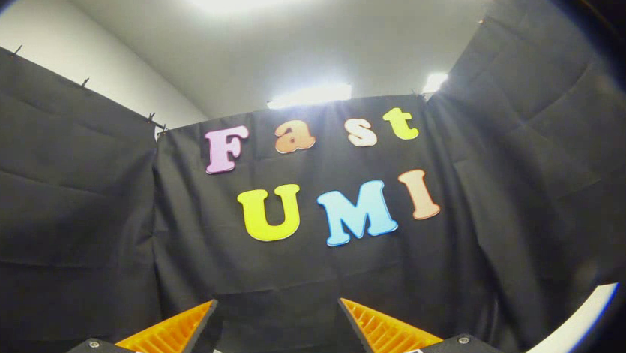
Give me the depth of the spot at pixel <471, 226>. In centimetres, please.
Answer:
The spot at pixel <471, 226> sits about 102.3 cm away.
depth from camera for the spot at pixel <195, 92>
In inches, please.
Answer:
Somewhere near 93.9 in.
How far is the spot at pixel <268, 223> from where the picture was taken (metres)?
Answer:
Looks like 1.126 m.
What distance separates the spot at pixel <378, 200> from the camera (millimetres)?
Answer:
I'd say 1175 mm.
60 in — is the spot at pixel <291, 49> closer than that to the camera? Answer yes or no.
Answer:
No.
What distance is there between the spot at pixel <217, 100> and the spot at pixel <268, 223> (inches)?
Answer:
I get 85.9 in.
